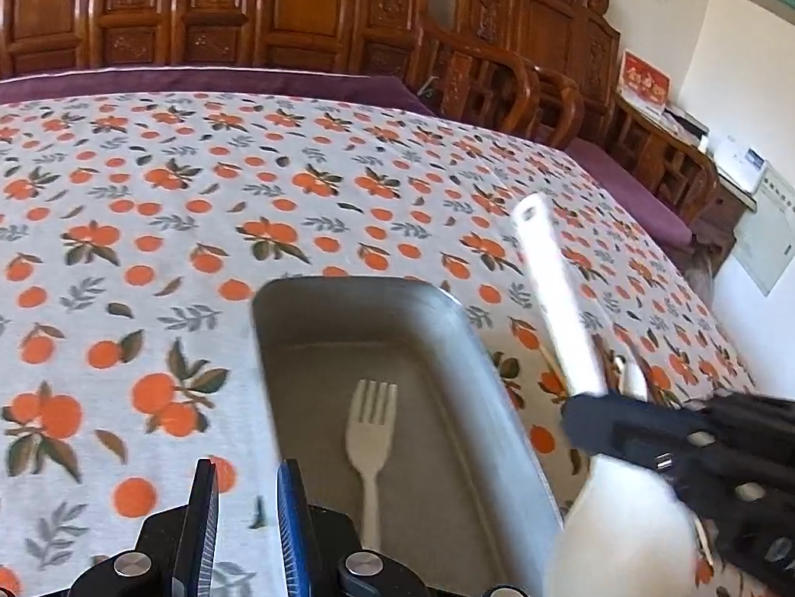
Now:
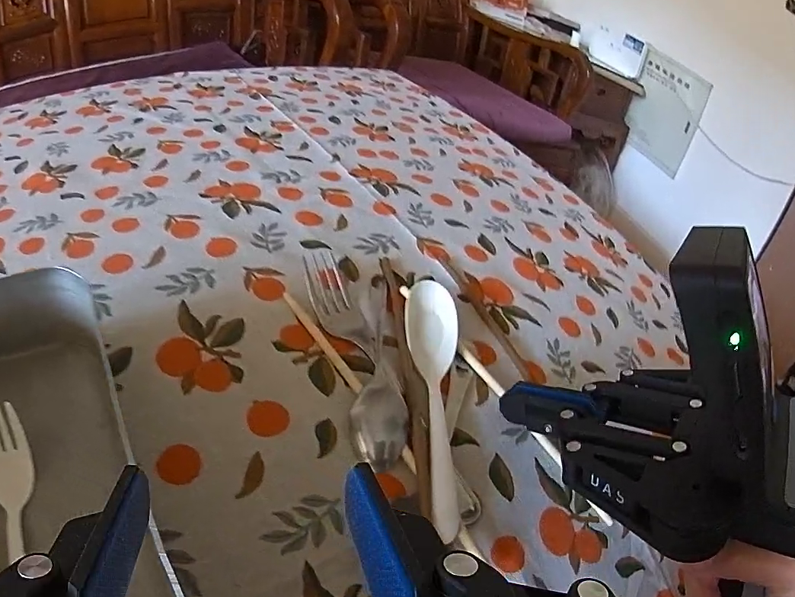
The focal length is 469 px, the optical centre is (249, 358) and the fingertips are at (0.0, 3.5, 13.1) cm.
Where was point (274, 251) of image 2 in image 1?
[525, 308]
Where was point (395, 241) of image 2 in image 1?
[600, 321]
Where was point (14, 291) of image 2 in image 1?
[386, 293]
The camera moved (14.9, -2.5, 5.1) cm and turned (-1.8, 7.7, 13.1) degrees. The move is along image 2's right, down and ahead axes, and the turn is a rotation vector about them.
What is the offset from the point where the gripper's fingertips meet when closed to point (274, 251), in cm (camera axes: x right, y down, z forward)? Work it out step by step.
In image 1: (525, 308)
Lens distortion: too large to triangulate
Depth ≈ 31.3 cm
Right of the camera ≈ 1.7 cm
Down from the camera ≈ -7.3 cm
From the fingertips = (right, down, depth) − fingertips = (1.7, -7.3, 31.3) − (0.0, 3.5, 13.1) = (1.7, -10.8, 18.2) cm
If I closed now, would that point be between the fingertips? no
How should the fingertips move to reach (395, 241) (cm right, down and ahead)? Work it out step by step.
In image 1: (600, 321)
Lens distortion: too large to triangulate
Depth ≈ 33.0 cm
Right of the camera ≈ 10.9 cm
Down from the camera ≈ -8.7 cm
From the fingertips = (right, down, depth) − fingertips = (10.9, -8.7, 33.0) − (0.0, 3.5, 13.1) = (10.9, -12.2, 19.9) cm
If I closed now, would that point be between the fingertips? no
